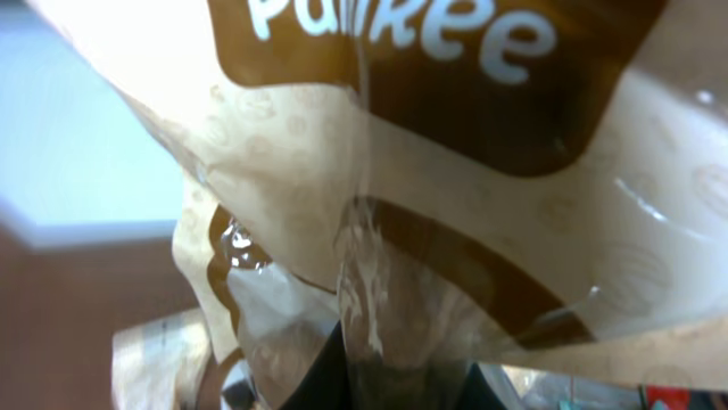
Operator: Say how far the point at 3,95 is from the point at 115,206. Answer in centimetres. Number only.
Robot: 21.4
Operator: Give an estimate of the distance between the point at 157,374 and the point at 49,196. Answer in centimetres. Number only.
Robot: 33.1
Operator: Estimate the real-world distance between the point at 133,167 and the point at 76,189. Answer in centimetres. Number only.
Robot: 10.5
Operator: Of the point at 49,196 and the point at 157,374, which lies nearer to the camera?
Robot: point at 157,374
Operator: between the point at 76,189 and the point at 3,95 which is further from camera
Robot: point at 76,189
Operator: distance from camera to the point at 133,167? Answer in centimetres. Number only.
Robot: 55.1
